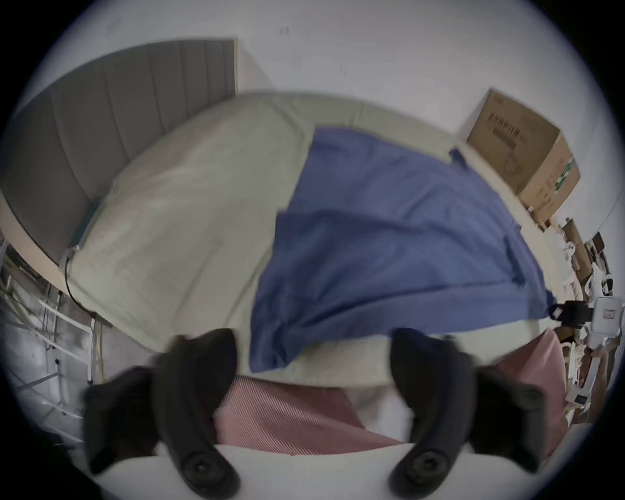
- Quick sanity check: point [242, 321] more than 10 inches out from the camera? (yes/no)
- no
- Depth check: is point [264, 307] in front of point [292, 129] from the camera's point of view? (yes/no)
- yes
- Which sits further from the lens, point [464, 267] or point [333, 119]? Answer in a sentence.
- That would be point [333, 119].
